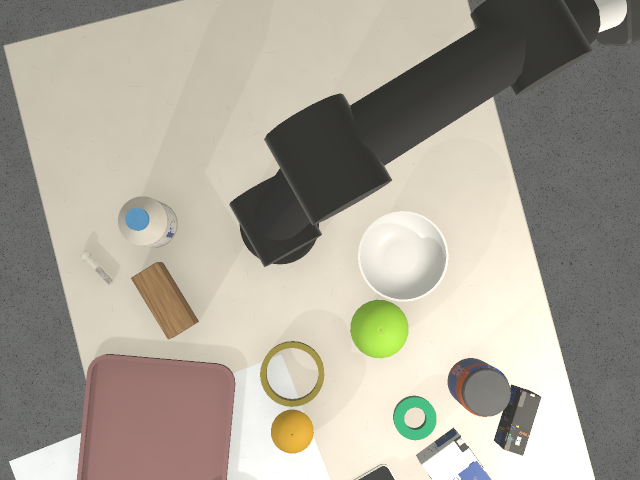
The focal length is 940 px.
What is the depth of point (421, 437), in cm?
136.1
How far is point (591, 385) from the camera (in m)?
2.088
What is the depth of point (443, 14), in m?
1.404
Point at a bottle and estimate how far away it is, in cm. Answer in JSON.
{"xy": [147, 222], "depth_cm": 125.2}
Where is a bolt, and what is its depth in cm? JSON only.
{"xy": [96, 267], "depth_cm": 137.6}
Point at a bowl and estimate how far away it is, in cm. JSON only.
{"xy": [403, 256], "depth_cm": 138.6}
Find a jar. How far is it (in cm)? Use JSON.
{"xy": [479, 387], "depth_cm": 124.7}
